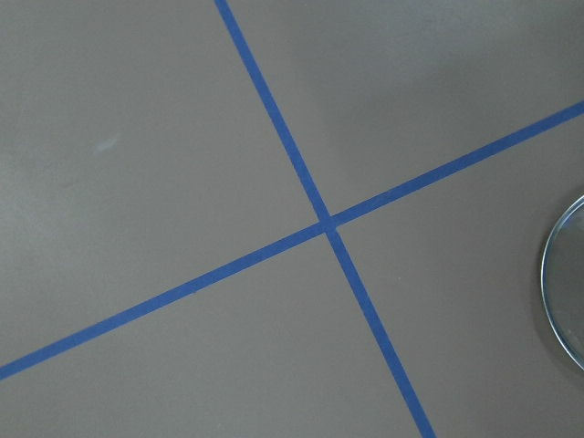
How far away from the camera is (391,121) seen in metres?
0.37

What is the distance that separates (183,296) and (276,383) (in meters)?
0.10

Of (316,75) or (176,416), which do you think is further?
(316,75)

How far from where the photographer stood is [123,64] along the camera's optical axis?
0.38m

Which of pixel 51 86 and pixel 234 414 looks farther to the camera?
pixel 51 86

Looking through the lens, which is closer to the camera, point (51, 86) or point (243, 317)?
point (243, 317)

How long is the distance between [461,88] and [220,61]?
0.699 feet

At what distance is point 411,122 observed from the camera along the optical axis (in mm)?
366

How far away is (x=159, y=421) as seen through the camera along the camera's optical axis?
1.127ft

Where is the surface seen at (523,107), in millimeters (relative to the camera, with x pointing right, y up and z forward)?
(200, 98, 365)

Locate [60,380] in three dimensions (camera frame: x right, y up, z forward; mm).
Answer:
(-191, -132, 349)

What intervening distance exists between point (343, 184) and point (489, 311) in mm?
158

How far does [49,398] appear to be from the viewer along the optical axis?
348mm

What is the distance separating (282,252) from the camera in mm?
356

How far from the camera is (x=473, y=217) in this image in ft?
1.17

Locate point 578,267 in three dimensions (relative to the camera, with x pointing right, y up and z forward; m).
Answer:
(0.236, -0.039, 0.348)

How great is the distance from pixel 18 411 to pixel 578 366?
45.9cm

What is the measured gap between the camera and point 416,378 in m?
0.34

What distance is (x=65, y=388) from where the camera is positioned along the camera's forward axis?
0.35 m

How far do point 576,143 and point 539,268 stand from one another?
11.3 cm

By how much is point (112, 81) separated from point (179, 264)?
174 mm
